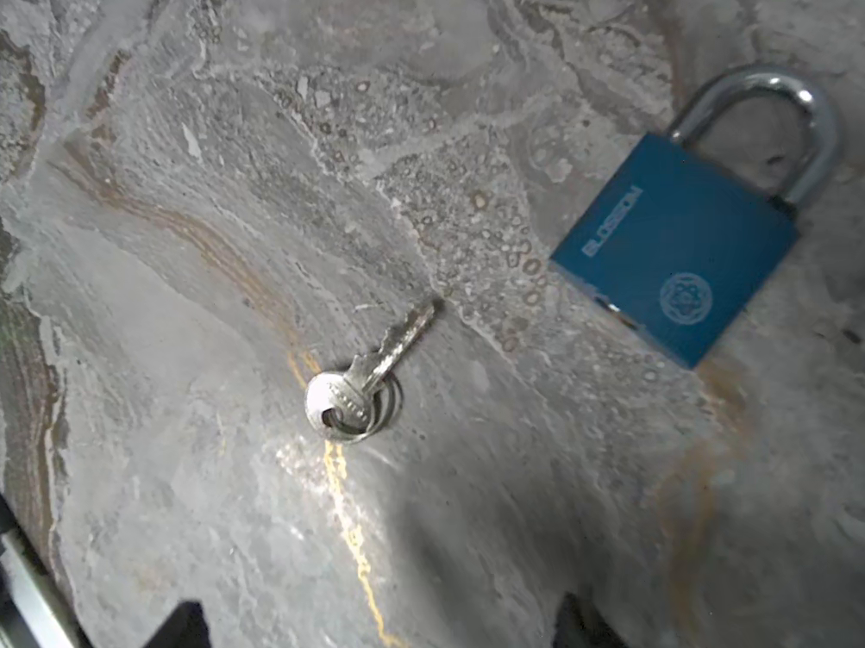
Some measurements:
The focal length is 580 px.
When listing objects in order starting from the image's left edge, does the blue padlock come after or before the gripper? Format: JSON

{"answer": "after"}

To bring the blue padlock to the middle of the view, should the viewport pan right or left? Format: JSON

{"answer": "right"}

